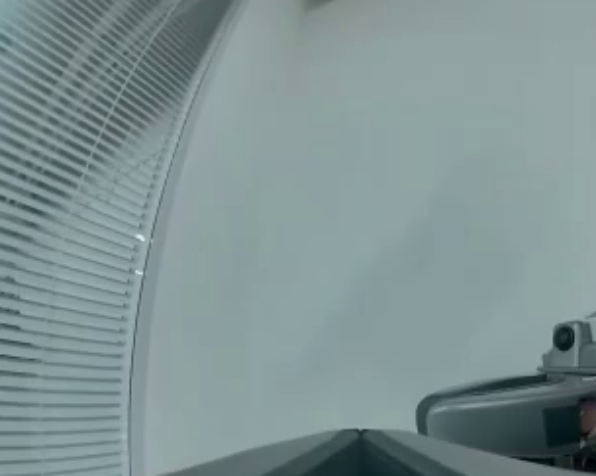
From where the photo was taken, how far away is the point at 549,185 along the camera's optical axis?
1.521 feet

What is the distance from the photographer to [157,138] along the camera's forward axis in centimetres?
67.1

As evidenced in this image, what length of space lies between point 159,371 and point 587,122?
1065mm

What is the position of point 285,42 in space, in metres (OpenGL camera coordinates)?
(-0.079, 0.782, -1.121)

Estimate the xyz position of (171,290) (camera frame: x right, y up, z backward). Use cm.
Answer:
(-27.3, -10.7, -62.9)

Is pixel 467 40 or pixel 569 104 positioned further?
pixel 467 40

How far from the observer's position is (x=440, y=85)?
705 millimetres

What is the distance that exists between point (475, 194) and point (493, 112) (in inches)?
9.25

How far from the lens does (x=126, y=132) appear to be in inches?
24.04

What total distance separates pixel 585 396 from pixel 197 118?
86.2cm

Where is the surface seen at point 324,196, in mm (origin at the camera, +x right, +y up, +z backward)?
(66, 108, -774)

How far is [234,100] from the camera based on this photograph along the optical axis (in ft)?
2.845

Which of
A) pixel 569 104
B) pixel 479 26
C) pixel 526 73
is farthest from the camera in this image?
pixel 479 26

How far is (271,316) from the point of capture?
0.740m

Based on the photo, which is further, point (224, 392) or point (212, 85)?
point (212, 85)

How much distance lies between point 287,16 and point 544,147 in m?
1.150

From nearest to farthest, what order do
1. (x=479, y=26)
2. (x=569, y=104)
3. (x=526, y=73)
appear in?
(x=569, y=104) < (x=526, y=73) < (x=479, y=26)

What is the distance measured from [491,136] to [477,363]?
50.6cm

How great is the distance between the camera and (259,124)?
3.104 feet

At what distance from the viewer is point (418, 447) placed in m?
0.077

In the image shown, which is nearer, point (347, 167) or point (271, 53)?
point (347, 167)

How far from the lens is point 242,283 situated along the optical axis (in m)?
0.791

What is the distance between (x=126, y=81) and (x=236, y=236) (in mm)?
448
